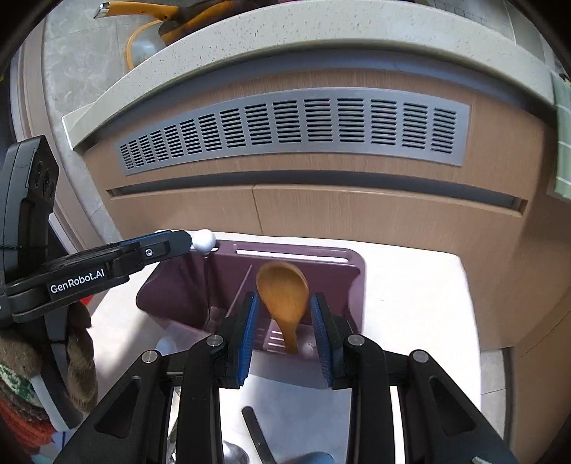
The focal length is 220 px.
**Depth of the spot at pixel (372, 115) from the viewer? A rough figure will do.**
about 20 centimeters

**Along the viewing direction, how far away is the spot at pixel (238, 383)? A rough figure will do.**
about 7 centimeters

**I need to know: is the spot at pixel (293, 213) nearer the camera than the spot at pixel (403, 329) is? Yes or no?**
no

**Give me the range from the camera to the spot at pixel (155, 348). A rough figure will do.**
about 23 centimeters

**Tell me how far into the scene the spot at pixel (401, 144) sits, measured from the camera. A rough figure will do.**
about 21 centimeters

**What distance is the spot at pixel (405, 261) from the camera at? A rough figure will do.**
about 28 centimeters

